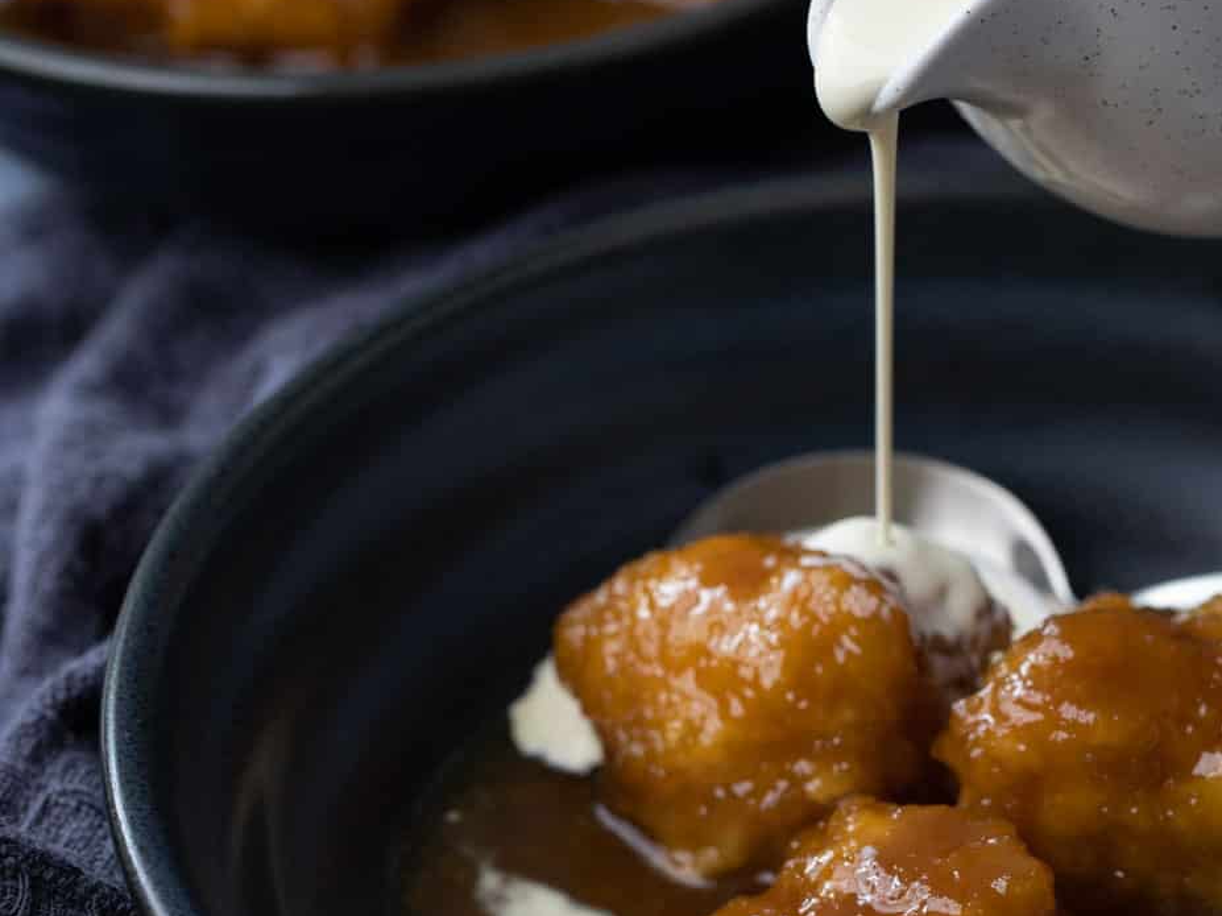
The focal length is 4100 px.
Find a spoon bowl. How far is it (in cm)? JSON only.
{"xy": [916, 510], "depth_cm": 49.6}
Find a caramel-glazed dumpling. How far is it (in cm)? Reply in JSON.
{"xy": [1208, 775], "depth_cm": 42.2}
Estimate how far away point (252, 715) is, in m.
0.447
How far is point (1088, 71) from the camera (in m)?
0.409
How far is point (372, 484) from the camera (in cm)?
47.3
